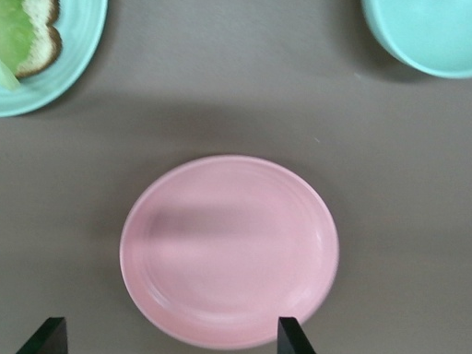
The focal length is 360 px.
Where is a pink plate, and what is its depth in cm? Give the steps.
Location: (230, 251)
Opposite edges: (120, 253), (338, 253)
Apparent size = 338 − 120 = 218 px
Actual size ≈ 19.8 cm
Distance from the camera = focal length × actual size ÷ apparent size = 360 × 19.8 ÷ 218 = 32.7 cm
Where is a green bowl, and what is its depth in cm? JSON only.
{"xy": [428, 16], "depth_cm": 27.3}
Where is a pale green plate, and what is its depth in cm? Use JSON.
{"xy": [87, 29], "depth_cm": 27.2}
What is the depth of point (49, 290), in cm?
36.2
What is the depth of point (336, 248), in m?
0.321
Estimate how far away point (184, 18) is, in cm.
28.2
